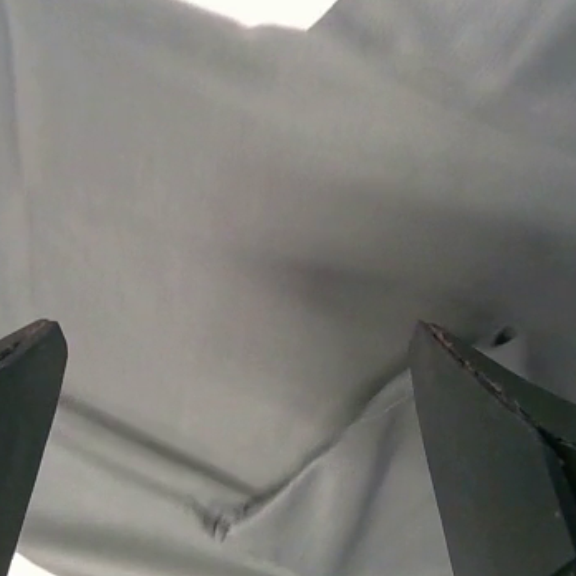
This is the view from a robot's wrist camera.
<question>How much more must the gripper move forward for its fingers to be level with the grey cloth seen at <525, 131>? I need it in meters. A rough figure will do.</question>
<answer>0.06 meters</answer>
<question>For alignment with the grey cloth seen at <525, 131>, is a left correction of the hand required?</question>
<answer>no</answer>
